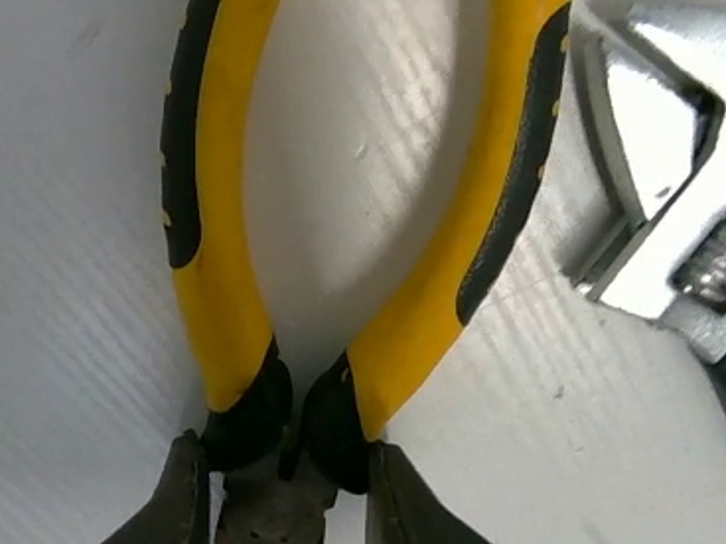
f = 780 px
camera-to-yellow-handled pliers at (229, 282) distance - 12.2 cm.
pixel (77, 142) distance from lens - 12.3 cm.
pixel (350, 129)–pixel (180, 517) distance - 6.6 cm.
depth of the black-handled adjustable wrench at (703, 154) - 12.8 cm.
pixel (123, 338) z distance from camera - 13.5 cm.
3D dist the black-handled adjustable wrench at (703, 154) to pixel (468, 326) - 4.7 cm.
depth reading for pixel (468, 326) - 14.2 cm.
